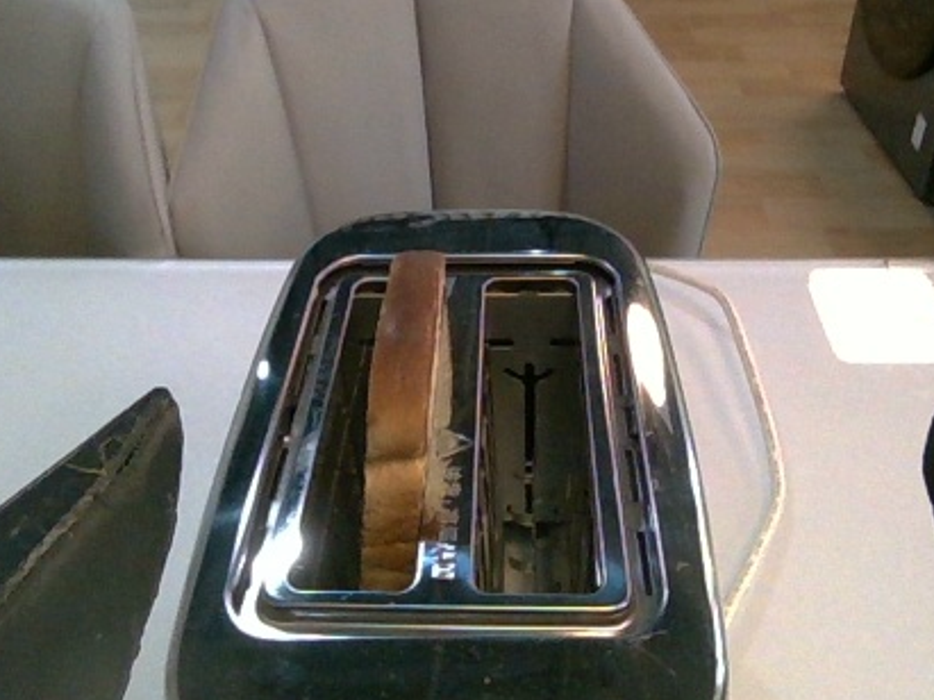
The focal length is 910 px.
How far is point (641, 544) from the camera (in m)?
0.266
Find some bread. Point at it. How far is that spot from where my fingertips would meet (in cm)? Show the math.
Where the fingertips would meet: at (547, 427), depth ≈ 10.0 cm
Bread: at (407, 410), depth ≈ 27.0 cm
Forward = object depth - fingertip depth = 27.0 - 10.0 = 17.0 cm
Right of the fingertips ≈ -2.8 cm
Down from the fingertips ≈ 3.3 cm
Straight-line distance = sqrt(forward^2 + right^2 + down^2) = sqrt(17.0^2 + (-2.8)^2 + 3.3^2) = 17.5 cm
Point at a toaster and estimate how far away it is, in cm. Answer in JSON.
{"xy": [662, 669], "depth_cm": 22.8}
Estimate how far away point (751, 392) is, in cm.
57.6
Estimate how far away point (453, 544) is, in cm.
25.9
